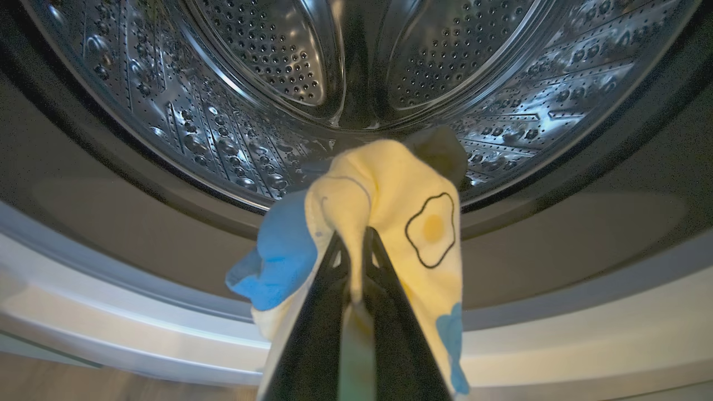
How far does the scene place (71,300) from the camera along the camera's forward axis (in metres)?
0.164

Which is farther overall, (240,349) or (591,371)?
(240,349)

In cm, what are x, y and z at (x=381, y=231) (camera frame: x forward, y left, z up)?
(9.6, -0.9, -1.3)

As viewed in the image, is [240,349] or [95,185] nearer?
[95,185]

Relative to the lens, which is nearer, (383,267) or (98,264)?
(383,267)

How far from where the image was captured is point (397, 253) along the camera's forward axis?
9.7 centimetres

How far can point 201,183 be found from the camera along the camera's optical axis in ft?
0.649

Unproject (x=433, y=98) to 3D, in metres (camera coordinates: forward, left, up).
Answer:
(0.414, -0.118, 0.147)

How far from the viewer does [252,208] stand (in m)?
0.214

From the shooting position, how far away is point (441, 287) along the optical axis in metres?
0.099

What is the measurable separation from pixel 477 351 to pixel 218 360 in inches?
7.88

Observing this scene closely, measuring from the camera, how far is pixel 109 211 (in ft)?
0.461

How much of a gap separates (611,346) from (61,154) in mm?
319

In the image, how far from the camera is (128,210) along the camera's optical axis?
0.150m

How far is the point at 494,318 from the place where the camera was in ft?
0.460

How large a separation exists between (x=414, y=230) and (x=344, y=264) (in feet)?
0.098

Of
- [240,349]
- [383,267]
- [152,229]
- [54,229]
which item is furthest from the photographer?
[240,349]

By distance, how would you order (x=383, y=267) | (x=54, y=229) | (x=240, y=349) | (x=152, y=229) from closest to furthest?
(x=383, y=267)
(x=54, y=229)
(x=152, y=229)
(x=240, y=349)

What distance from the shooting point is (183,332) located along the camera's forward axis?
204 millimetres

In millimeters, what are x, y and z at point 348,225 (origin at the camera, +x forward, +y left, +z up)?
(87, 3, -10)

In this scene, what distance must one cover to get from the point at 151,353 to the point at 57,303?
0.237 ft

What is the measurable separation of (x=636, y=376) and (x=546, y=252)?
4.53 inches

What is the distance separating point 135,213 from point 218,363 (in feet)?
0.467
